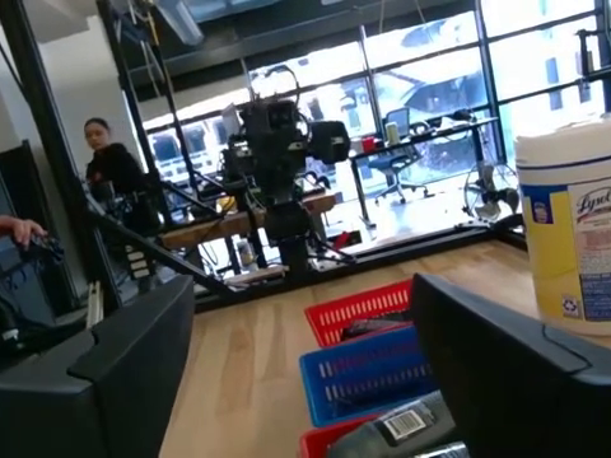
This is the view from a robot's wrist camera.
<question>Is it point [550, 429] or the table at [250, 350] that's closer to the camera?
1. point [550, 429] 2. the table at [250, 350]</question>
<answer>1</answer>
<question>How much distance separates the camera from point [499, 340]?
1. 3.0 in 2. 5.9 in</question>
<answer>1</answer>
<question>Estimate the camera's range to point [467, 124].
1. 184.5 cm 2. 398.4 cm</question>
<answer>2</answer>
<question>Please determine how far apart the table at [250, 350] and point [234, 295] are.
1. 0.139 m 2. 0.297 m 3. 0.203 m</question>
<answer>3</answer>
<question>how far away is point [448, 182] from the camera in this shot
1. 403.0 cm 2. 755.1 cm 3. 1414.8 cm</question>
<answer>1</answer>
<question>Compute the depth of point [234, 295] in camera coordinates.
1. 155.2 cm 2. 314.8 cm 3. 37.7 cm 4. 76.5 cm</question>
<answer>4</answer>
